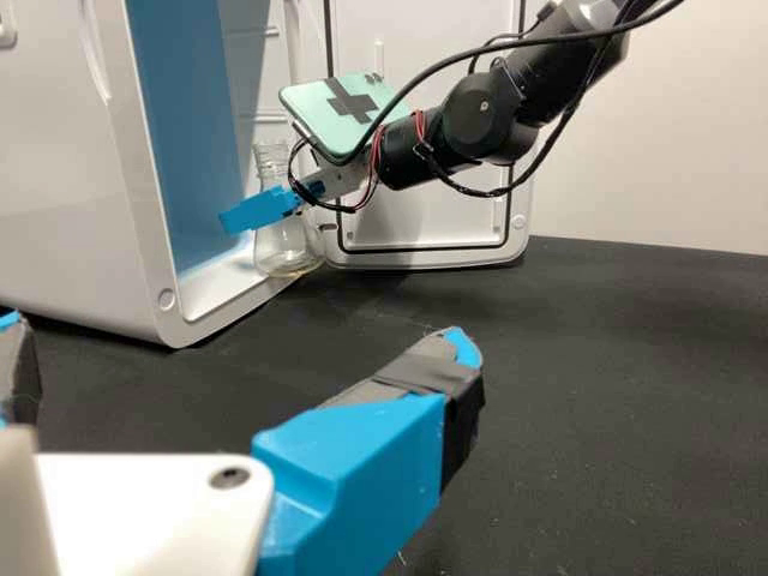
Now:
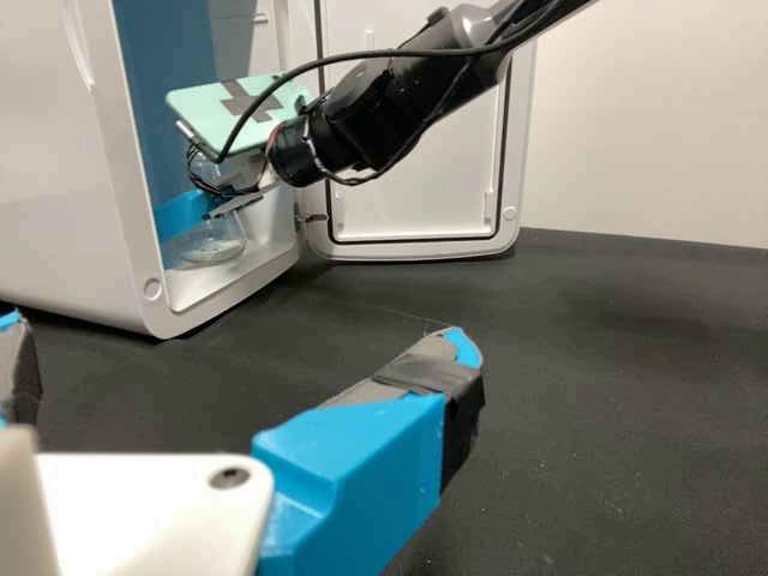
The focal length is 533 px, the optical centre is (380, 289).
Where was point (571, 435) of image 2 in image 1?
[582, 444]
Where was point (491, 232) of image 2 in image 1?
[500, 240]
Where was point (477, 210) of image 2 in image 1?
[486, 219]
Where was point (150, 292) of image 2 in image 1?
[164, 301]
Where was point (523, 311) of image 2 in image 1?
[533, 319]
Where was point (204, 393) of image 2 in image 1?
[215, 401]
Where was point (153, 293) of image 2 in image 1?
[166, 303]
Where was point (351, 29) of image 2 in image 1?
[360, 41]
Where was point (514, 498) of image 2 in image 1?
[524, 508]
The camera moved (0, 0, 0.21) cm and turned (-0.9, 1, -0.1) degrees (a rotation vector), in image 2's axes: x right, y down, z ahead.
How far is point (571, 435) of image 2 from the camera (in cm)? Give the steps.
Same point in image 1: (582, 444)
Lens distortion: small
With the camera's turn undone = (582, 444) rotated by (0.9, -1, 0.1) degrees = (570, 434)
Parallax in x = 570 − 571 = -1 px, too small to triangulate
Estimated depth ≈ 32.5 cm
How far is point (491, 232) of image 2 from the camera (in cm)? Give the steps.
Same point in image 1: (500, 240)
Lens distortion: small
With the camera's turn undone = (500, 240) rotated by (0.9, -1, 0.1) degrees = (491, 232)
Parallax in x = 491 − 491 = 0 px, too small to triangulate
Estimated depth ≈ 55.7 cm
